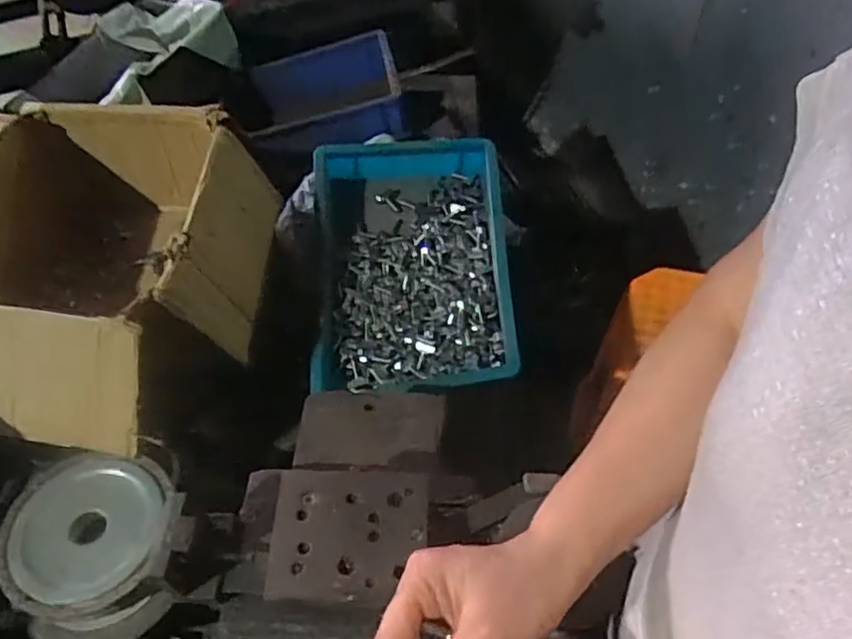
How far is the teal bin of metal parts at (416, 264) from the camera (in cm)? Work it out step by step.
Opposite edges: (412, 142), (412, 390)
True span ≈ 32.8 cm
Apparent span = 390 − 142 = 248 px
Focal length ≈ 660 px
Depth = focal length × true span ÷ apparent span = 660 × 32.8 ÷ 248 = 87.3 cm
